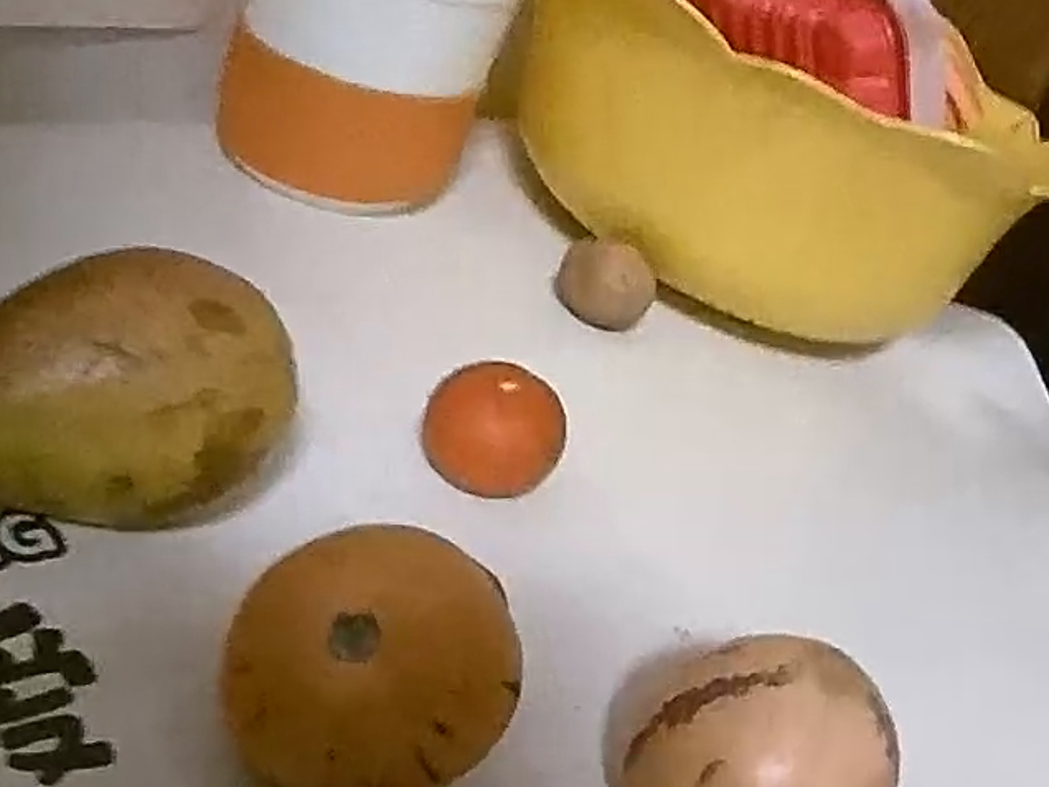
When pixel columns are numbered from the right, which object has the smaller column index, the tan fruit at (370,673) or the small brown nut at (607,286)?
the small brown nut
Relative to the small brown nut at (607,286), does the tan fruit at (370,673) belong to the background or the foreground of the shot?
the foreground
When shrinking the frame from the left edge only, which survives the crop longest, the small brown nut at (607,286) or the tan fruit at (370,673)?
the small brown nut
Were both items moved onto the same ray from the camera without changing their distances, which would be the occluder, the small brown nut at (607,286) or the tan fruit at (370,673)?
the tan fruit
